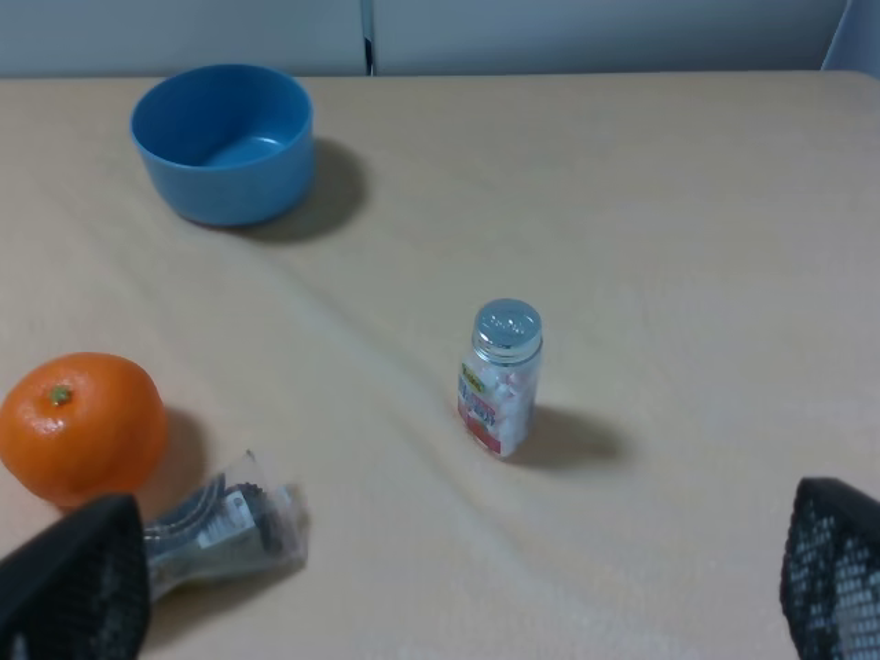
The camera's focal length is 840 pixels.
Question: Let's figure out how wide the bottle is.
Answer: 3.7 cm

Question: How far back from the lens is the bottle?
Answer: 39.2 cm

